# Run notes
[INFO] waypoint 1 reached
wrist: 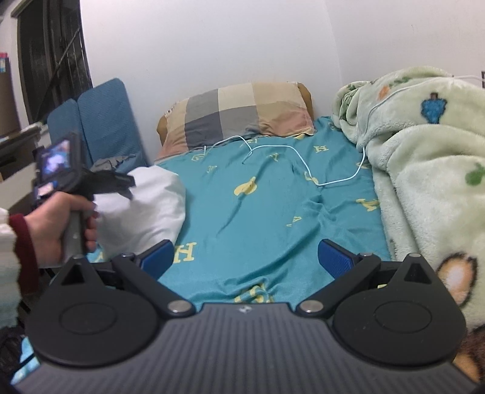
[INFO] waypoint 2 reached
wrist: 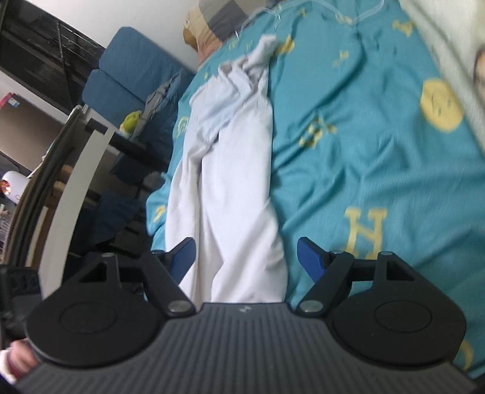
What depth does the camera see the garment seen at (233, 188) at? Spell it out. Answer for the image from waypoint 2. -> Twenty-eight centimetres.
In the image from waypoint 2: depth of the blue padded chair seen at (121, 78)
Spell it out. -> One hundred twenty centimetres.
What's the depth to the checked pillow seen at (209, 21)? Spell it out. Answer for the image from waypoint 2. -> Eighty-one centimetres.
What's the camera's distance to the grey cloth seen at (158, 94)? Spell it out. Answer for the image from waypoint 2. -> One hundred six centimetres.
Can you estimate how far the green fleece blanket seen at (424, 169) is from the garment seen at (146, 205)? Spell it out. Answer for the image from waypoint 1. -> Forty-five centimetres.
